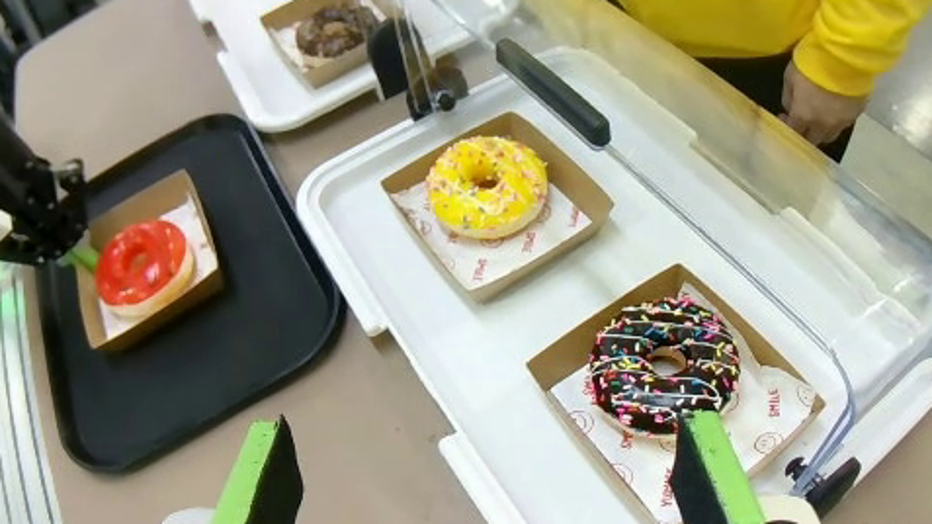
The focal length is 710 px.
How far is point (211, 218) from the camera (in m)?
0.637
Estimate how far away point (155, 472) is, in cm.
47.7
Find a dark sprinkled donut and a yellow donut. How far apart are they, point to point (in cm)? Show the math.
Dark sprinkled donut: pixel (671, 329), depth: about 45.7 cm
Yellow donut: pixel (487, 182), depth: about 57.5 cm
Offset across the image: about 16.1 cm
Depth offset = 57.5 - 45.7 = 11.8 cm
Total distance = sqrt(offset across the image^2 + depth offset^2) = sqrt(16.1^2 + 11.8^2) = 20.0 cm
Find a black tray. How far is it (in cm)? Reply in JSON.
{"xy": [131, 403], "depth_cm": 51.9}
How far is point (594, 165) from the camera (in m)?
0.606
